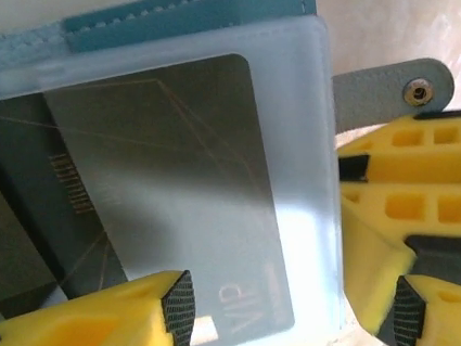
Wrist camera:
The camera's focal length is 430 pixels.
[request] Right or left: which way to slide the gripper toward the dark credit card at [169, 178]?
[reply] left
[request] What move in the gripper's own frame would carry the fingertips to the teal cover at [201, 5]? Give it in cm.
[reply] 2.1cm left, then 5.7cm up, then 2.6cm forward
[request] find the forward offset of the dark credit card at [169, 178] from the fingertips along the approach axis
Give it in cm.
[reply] about 0.8cm
